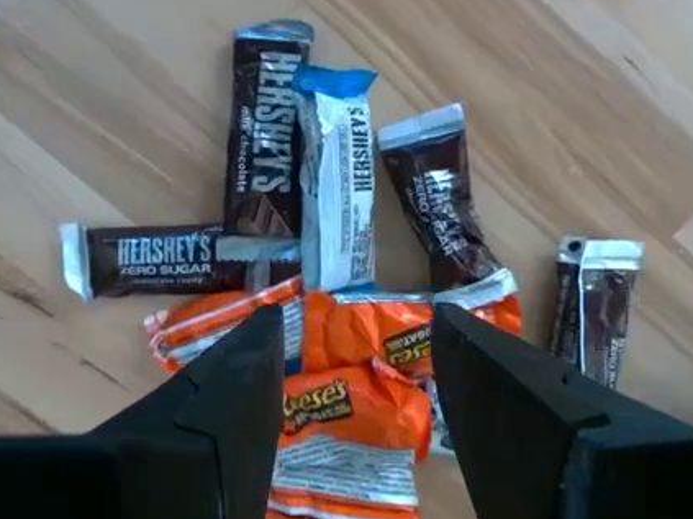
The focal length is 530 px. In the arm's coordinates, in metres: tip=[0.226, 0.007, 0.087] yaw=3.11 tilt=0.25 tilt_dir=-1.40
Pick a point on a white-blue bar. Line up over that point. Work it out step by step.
White-blue bar: at (338, 185)
Spot straight below the gripper: (357, 257)
Gap right in the picture ~ -0.007 m
Gap up in the picture ~ 0.026 m
Picture right, in the arm's axes = (cos(yaw), sin(yaw)) = (cos(3.11), sin(3.11)) = (-1.000, 0.032)
Picture up, in the arm's axes = (-sin(yaw), cos(yaw)) = (-0.032, -1.000)
Move = gap right * picture right + gap up * picture up = -0.007 * (-1.000, 0.032) + 0.026 * (-0.032, -1.000) = (0.006, -0.026) m
New position = tip + move = (0.226, 0.007) + (0.006, -0.026) = (0.232, -0.019) m
Length of the move = sqrt(0.006**2 + (-0.026)**2) = 0.027 m
Lined up before moving (within 0.02 m)? 0.027 >= 0.02, so no
